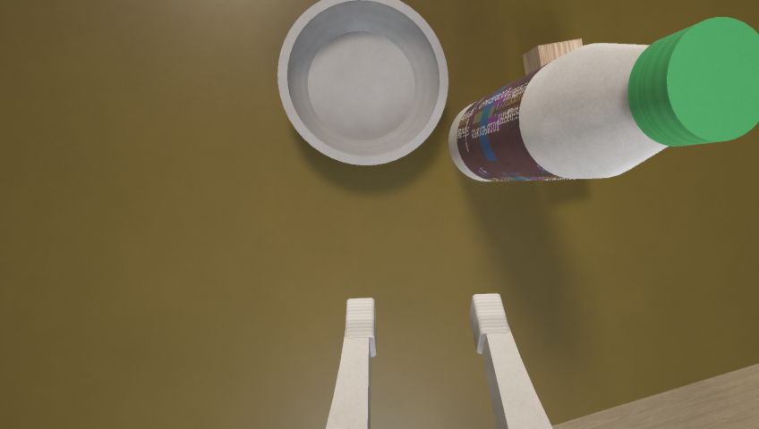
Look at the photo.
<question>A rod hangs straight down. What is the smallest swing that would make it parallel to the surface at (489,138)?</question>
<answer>About 0 deg</answer>
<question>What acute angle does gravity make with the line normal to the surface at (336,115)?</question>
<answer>About 0 deg</answer>
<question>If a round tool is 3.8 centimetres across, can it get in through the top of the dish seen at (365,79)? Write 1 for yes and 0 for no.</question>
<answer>1</answer>
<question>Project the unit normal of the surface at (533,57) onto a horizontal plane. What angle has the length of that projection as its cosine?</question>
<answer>About 0 deg</answer>
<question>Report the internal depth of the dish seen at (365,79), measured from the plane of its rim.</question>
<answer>About 1.5 centimetres</answer>
